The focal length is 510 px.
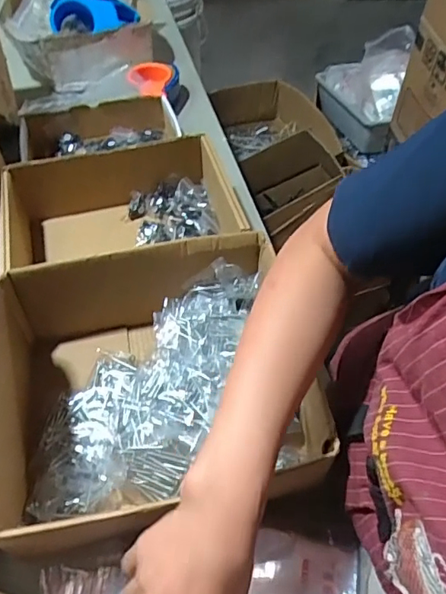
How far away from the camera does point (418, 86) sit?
109.4 centimetres

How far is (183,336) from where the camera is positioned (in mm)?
561

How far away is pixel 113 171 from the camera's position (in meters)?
0.738

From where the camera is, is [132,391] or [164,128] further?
[164,128]

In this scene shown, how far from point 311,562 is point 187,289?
316 millimetres

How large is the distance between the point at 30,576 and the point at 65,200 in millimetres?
487

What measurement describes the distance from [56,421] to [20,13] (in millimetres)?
947

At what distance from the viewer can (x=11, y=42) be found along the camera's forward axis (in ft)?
3.106

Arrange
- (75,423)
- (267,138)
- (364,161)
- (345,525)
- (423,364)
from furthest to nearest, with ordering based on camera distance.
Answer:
(267,138), (364,161), (75,423), (345,525), (423,364)

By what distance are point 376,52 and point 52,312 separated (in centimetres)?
148.8

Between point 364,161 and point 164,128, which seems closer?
point 164,128

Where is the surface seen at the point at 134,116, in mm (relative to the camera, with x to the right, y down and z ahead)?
(-153, -312, 875)

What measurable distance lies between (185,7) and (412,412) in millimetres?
1471

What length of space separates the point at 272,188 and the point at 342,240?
1.005 m

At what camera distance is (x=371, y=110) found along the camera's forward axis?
1.596 meters

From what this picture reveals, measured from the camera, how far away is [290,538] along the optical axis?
0.494 meters

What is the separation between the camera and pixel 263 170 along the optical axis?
1.302 m

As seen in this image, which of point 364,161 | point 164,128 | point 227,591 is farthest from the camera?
point 364,161

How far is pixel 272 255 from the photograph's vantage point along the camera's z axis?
0.571 meters

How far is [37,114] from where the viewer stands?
83.0 centimetres

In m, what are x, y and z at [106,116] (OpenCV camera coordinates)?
(-0.198, -0.307, 0.863)

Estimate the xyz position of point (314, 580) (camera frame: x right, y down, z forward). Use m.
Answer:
(0.082, 0.255, 0.465)

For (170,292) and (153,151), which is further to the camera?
(153,151)
